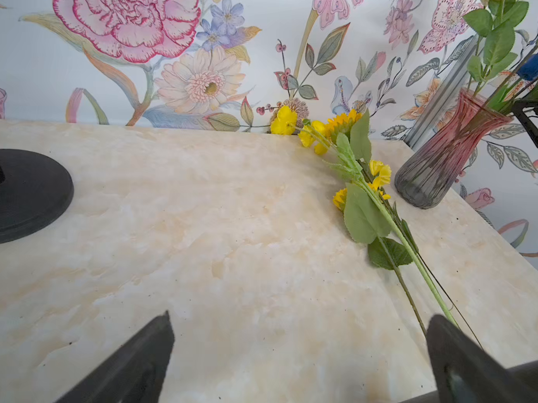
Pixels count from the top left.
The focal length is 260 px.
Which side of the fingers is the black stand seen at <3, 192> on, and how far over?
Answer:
For the black stand seen at <3, 192>: 28.3 cm to the left.
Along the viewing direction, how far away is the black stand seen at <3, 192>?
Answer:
Approximately 24.7 cm.
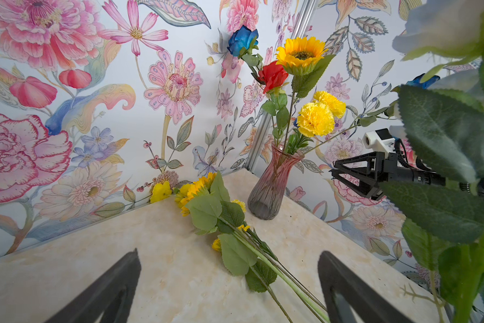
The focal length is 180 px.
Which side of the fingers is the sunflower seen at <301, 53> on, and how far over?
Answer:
For the sunflower seen at <301, 53>: 13.5 cm to the right.
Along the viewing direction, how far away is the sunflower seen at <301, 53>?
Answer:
Approximately 34.1 cm.
